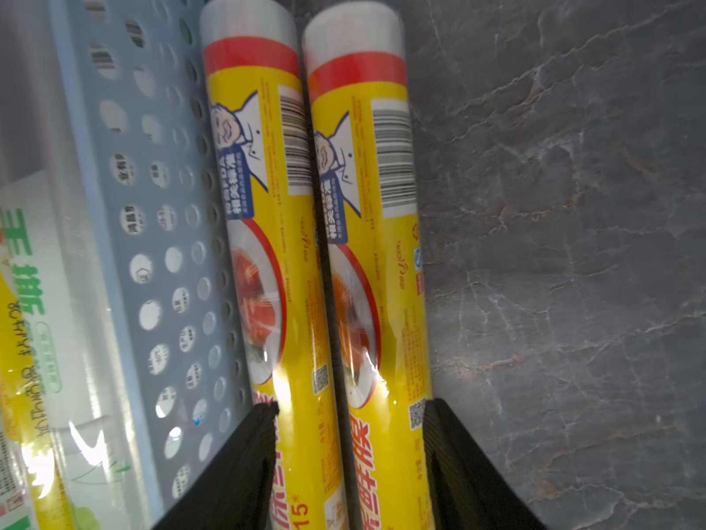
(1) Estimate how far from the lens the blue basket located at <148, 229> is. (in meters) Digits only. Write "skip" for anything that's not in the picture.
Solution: 0.096
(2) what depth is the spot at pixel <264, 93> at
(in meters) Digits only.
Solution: 0.114
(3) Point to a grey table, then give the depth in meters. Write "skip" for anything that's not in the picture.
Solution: <594, 229>, 0.140 m
